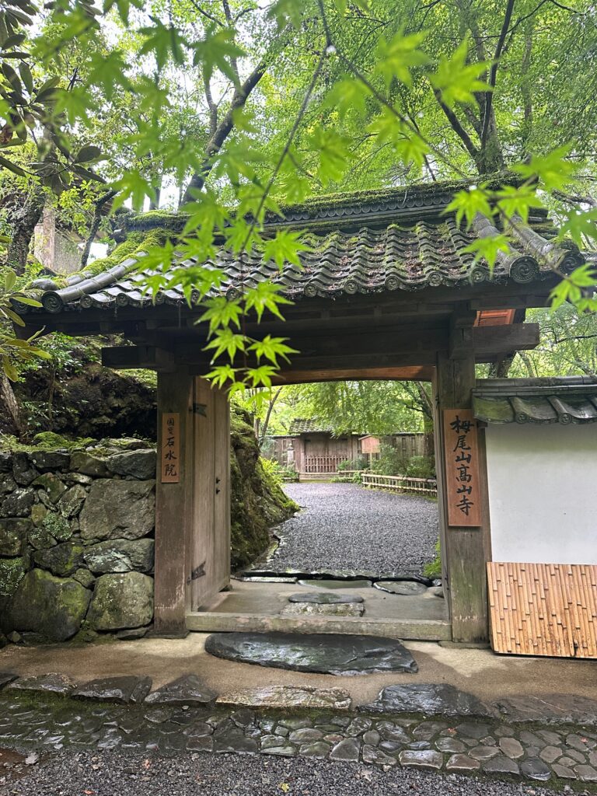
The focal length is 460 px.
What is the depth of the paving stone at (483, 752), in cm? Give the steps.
Edges: (468, 754), (498, 752)
Physical size ≈ 18.4 cm
Size in the image = √((498 − 468)² + (754 − 752)²) = 30 px
Depth = focal length × physical size ÷ size in the image = 460 × 18.4 ÷ 30 = 282.1 cm
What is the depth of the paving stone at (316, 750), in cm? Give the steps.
Edges: (300, 747), (330, 751)
Physical size ≈ 18.7 cm
Size in the image = √((330 − 300)² + (751 − 747)²) = 30 px
Depth = focal length × physical size ÷ size in the image = 460 × 18.7 ÷ 30 = 286.7 cm
